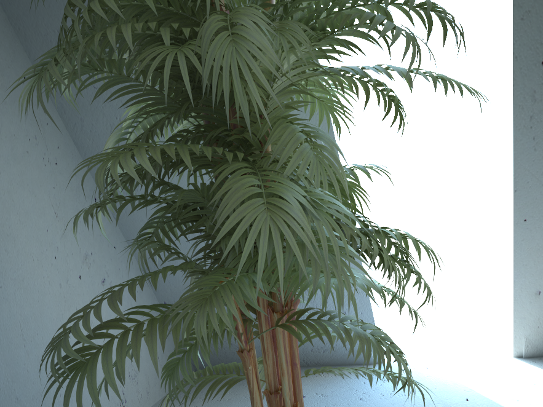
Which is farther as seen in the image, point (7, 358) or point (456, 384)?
point (456, 384)

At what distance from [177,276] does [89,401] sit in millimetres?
745

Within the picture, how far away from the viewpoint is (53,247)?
216 cm

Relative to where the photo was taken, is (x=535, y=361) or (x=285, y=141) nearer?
(x=285, y=141)

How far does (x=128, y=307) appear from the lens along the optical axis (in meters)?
2.64

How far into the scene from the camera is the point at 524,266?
2.45 m

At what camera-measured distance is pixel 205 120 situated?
1.24m

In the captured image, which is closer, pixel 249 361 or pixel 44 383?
pixel 249 361

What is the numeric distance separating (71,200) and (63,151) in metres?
0.21

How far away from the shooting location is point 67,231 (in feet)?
7.42

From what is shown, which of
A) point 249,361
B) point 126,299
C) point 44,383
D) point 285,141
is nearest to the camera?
point 285,141

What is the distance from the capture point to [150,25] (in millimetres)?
886

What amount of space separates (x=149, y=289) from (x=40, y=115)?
110 cm

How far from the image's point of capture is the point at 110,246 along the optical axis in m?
2.56

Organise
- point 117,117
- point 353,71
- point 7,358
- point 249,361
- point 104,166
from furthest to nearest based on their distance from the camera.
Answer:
point 117,117, point 7,358, point 353,71, point 249,361, point 104,166

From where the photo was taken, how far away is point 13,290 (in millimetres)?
1924

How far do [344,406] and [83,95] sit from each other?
1743mm

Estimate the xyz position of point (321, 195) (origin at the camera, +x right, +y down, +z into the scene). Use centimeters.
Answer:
(8, -1, 86)

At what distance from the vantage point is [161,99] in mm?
1209

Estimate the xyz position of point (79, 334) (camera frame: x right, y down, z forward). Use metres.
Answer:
(-0.31, 0.21, 0.87)

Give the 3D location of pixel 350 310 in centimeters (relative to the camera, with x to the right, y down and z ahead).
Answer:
(40, 54, 278)

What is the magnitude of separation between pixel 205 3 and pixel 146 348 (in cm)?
211

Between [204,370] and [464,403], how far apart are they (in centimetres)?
146
